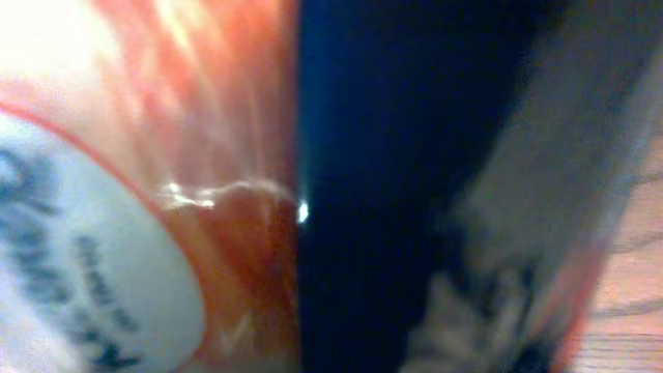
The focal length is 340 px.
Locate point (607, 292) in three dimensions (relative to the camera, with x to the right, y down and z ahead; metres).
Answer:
(0.083, 0.032, 0.099)

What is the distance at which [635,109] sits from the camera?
78mm

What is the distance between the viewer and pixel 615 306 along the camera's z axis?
0.331 ft

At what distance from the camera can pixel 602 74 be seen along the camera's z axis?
0.076 m

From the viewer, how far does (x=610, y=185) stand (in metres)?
0.086

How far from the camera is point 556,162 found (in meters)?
0.084

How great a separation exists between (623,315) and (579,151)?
0.059 meters

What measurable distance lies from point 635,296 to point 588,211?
0.035m

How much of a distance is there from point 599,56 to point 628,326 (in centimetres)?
8.5

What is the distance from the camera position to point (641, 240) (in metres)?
0.092

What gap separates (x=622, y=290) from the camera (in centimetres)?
9.9

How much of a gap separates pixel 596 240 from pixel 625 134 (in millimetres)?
30

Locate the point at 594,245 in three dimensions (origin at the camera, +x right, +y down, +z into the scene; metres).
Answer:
(0.074, 0.017, 0.093)

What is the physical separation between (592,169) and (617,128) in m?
0.011

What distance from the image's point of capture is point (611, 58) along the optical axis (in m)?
0.075

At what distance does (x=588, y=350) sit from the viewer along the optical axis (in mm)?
109

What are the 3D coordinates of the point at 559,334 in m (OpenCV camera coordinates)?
(0.074, 0.048, 0.107)

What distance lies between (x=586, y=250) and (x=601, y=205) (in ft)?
0.046
